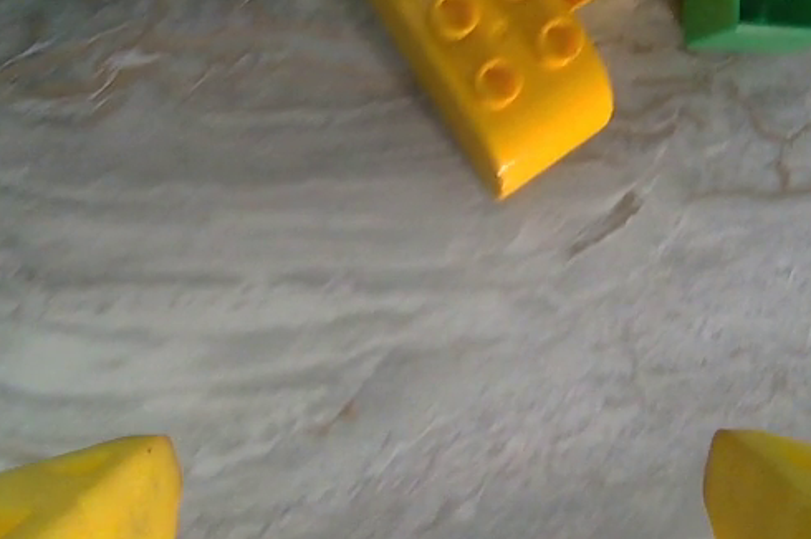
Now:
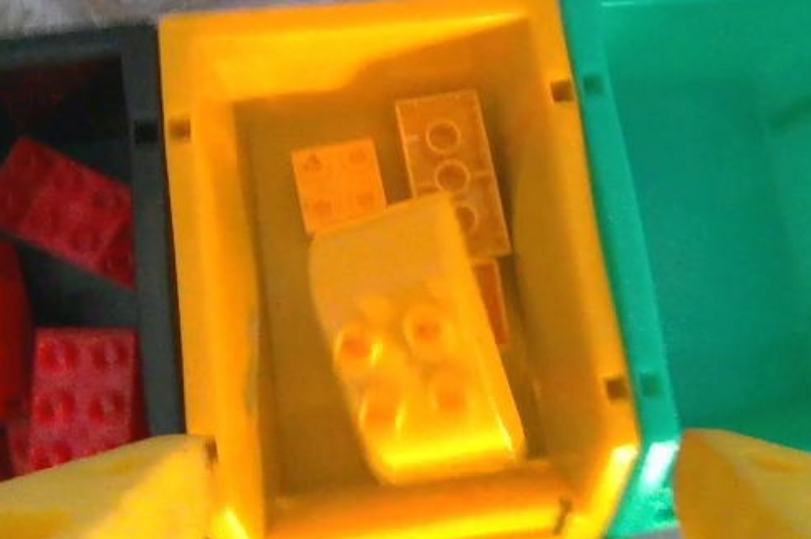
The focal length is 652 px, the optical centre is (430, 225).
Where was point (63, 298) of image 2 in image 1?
out of view
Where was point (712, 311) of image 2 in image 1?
out of view
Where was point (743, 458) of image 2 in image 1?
on the gripper
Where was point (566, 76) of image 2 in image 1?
out of view
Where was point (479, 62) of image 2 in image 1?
out of view
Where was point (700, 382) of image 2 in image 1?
out of view
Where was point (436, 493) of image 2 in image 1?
out of view
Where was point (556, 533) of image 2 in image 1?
out of view
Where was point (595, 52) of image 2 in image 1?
out of view
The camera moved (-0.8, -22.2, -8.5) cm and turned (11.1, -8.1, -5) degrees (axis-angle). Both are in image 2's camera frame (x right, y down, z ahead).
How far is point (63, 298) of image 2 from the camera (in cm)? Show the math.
Same point in image 1: out of view, so can't triangulate
Depth by eye ≈ 24.4 cm
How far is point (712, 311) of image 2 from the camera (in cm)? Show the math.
Same point in image 1: out of view, so can't triangulate
Depth by eye ≈ 26.7 cm
